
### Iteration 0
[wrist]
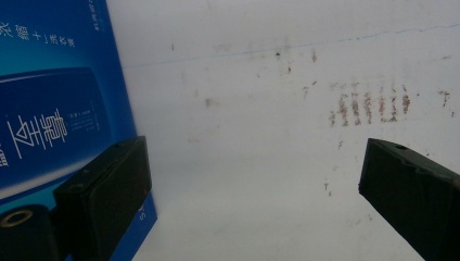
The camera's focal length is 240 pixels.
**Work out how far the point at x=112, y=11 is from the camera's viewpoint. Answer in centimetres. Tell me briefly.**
Looks like 20.8 cm.

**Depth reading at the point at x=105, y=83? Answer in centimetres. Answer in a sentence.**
I'd estimate 18.9 cm.


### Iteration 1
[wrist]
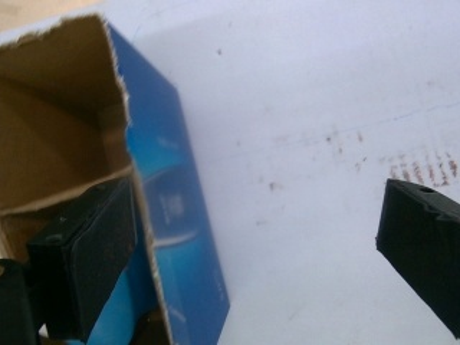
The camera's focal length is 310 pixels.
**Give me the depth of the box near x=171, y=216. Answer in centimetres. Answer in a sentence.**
It's 22.5 cm away.

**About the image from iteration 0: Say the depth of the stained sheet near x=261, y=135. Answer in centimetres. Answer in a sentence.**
The camera is 22.8 cm from the stained sheet near x=261, y=135.

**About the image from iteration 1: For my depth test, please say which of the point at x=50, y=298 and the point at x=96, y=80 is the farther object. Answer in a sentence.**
The farther one is the point at x=96, y=80.

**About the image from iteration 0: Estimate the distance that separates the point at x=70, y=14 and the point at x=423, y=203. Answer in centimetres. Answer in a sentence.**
It's about 21.1 cm.

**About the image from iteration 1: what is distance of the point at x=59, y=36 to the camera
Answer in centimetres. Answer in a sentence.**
I'd say 19.4 cm.

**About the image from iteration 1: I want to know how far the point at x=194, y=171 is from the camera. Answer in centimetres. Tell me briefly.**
Depth: 33.2 cm.

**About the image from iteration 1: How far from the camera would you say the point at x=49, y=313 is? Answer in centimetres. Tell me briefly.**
Somewhere near 6.6 cm.

